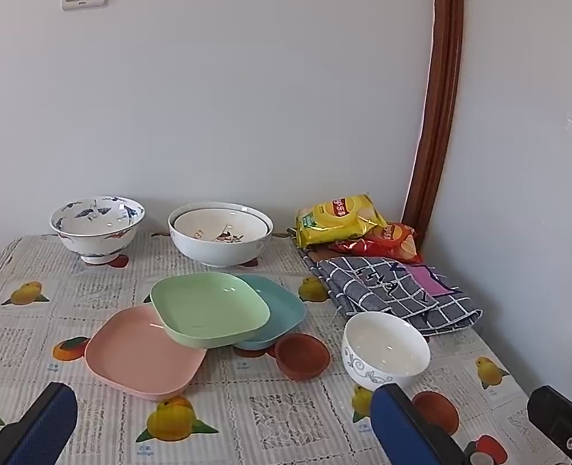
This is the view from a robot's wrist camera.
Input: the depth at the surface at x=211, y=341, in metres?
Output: It's 0.374 m away.
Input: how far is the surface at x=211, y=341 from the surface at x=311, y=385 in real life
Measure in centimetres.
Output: roughly 14.5 cm
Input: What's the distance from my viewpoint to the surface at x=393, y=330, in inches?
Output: About 18.7 in.
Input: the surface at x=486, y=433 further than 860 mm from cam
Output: no
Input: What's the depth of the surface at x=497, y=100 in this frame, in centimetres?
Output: 65.4 cm, roughly.
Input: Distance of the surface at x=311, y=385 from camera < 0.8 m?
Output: yes
